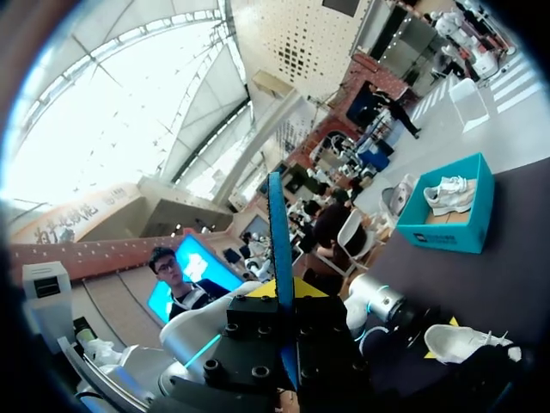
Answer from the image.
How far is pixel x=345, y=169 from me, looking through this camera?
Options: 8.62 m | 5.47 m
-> 5.47 m
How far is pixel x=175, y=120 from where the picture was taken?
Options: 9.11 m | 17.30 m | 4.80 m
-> 4.80 m
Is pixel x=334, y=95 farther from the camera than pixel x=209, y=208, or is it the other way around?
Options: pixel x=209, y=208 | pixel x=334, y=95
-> pixel x=209, y=208
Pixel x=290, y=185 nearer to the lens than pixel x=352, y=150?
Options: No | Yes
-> No
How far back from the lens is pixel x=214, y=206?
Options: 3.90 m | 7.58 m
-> 7.58 m
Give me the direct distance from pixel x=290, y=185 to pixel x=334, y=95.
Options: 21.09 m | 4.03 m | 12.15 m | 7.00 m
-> 4.03 m
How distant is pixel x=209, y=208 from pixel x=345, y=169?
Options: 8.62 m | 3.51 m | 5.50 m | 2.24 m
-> 5.50 m
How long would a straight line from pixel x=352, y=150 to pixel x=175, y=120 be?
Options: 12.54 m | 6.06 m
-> 6.06 m
